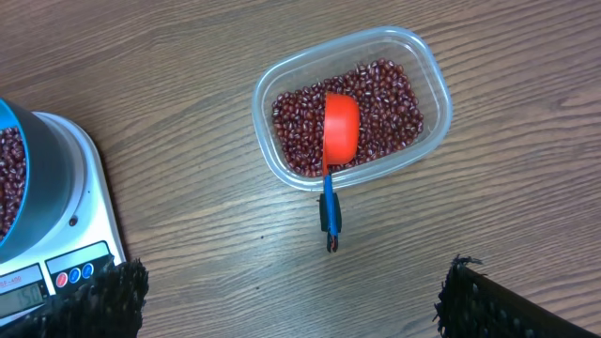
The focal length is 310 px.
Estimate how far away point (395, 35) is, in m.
0.257
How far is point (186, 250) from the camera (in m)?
0.320
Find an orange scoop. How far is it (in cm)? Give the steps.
Pixel: (341, 120)
Opposite edges: (339, 163), (343, 95)
Size in the image = sqrt((343 - 339)^2 + (163 - 95)^2) = 68 px
True size ≈ 5.8 cm
Depth = focal length * true size / size in the image = 310 * 5.8 / 68 = 26.4 cm
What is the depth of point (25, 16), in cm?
36.8
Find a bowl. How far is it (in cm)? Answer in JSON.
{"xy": [324, 61], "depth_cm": 27.1}
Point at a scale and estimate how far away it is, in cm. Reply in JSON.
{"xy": [53, 268], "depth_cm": 30.6}
